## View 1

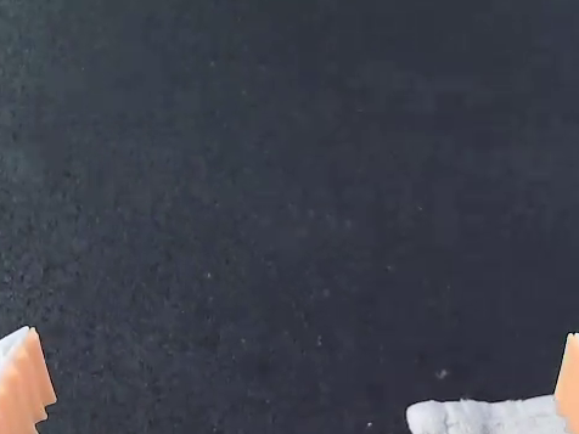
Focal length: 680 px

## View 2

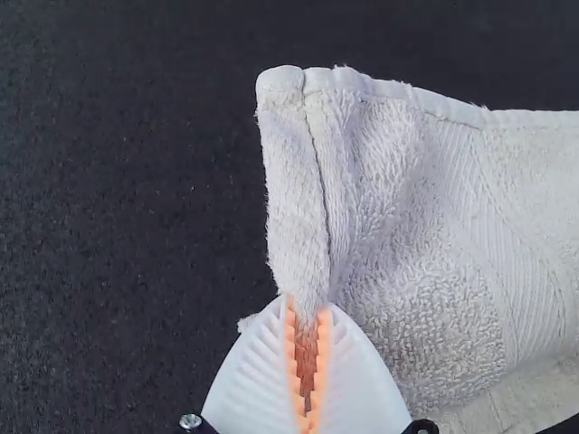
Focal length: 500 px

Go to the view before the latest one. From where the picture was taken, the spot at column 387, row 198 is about eleven inches away.
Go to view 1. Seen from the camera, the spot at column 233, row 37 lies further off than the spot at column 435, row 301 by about two inches.
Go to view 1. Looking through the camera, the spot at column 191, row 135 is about eleven inches away.
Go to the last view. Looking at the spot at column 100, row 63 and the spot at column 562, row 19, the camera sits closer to the spot at column 100, row 63.
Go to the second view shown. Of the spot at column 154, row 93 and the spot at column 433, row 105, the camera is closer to the spot at column 433, row 105.
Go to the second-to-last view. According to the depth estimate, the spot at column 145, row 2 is thirteen inches from the camera.
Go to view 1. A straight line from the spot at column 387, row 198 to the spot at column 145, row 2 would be six inches long.
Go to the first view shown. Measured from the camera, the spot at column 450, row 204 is eleven inches away.
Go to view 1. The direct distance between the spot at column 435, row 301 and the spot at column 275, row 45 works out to six inches.
